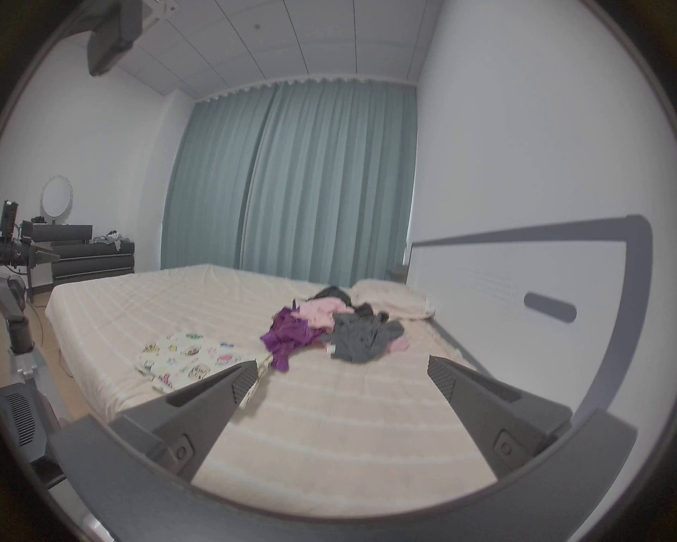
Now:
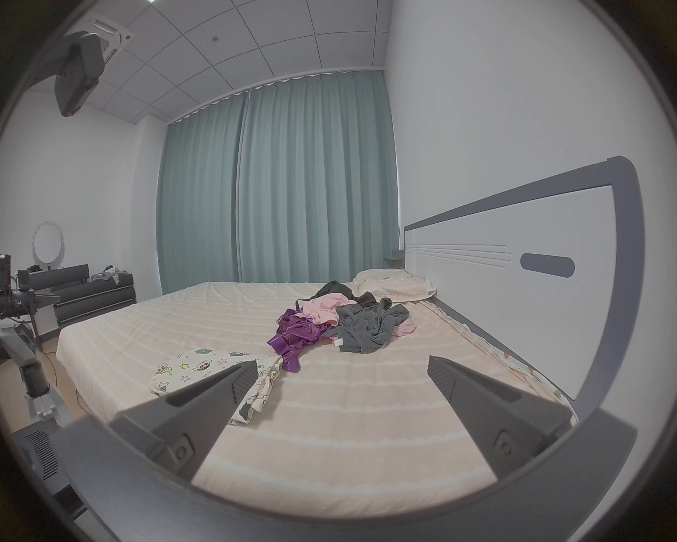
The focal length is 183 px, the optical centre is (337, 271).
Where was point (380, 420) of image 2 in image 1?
[363, 434]
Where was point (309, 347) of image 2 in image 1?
[300, 348]
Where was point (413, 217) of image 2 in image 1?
[422, 235]
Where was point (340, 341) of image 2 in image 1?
[332, 347]
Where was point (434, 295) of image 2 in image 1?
[431, 316]
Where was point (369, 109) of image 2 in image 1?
[395, 121]
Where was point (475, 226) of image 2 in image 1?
[483, 255]
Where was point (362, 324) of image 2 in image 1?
[356, 333]
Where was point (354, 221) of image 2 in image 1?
[363, 229]
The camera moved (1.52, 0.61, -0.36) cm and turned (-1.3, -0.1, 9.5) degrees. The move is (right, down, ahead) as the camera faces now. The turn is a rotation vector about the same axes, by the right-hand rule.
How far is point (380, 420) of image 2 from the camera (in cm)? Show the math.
Match in image 1: (363, 434)
Lens distortion: too large to triangulate
Depth by eye ≈ 27.2 cm
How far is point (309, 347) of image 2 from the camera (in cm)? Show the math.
Match in image 1: (300, 348)
Lens distortion: small
Without the rotation = (300, 348) rotated by (1.3, 0.1, -9.5) degrees = (313, 348)
Parallax in x = 313 - 309 = 4 px, too small to triangulate
Depth by eye ≈ 54.7 cm
